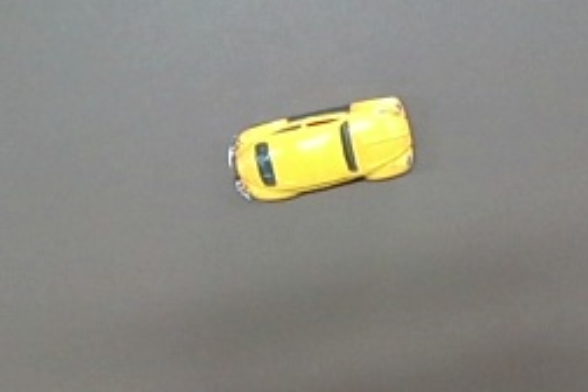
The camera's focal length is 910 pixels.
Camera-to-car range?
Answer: 21 inches
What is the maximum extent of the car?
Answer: 4 inches
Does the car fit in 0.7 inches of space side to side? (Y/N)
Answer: N
